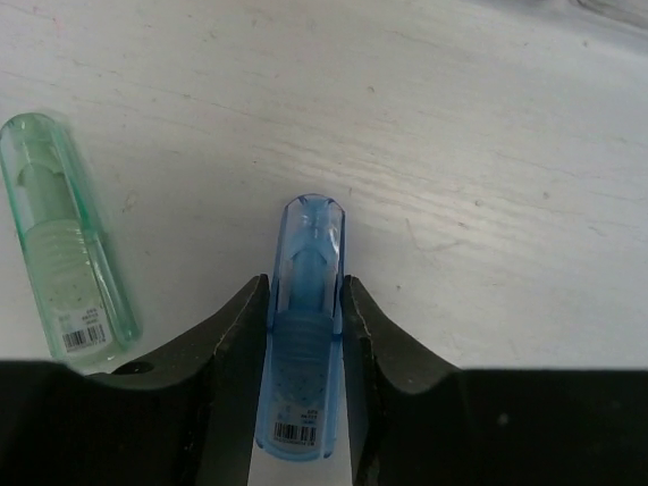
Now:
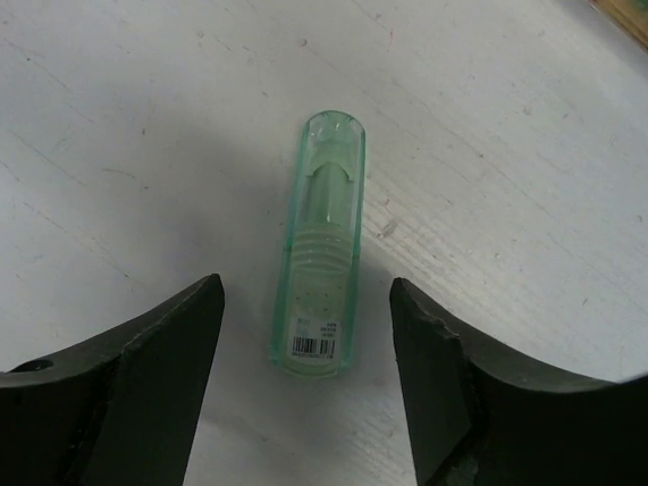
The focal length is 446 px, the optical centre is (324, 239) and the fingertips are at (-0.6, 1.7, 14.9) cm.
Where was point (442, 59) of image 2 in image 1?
[112, 22]
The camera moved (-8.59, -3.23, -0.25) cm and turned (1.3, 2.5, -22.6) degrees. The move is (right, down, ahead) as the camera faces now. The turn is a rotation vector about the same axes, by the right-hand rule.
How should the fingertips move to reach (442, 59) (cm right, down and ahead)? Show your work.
Same point in image 1: (112, 22)
Lens distortion: small
Corrected for the turn = (112, 22) rotated by (-1.3, -2.5, 22.6) degrees = (190, -38)
Shift in x = 190 - 442 = -252 px
Pixels from centre = 190 - 324 = -134 px
Depth = (focal length · move right - pixels from centre · move ahead) / shift = (446 · (-8.59) - (-134) · (-0.25)) / (-252) = (-3831.14 - 33.5) / (-252) = -3864.64 / (-252) = 15.3 cm
Right of the camera = (x - centre x) · depth / focal length = (442 - 324) · 15.3 / 446 = 4.0 cm
Down from the camera = (y - centre y) · depth / focal length = (59 - 239) · 15.3 / 446 = -6.2 cm
Offset = (right, down, depth) - fingertips = (4.0, -6.2, 15.3) - (-0.6, 1.7, 14.9) = (4.6, -7.9, 0.4) cm
If I closed now, would that point be between the fingertips? no
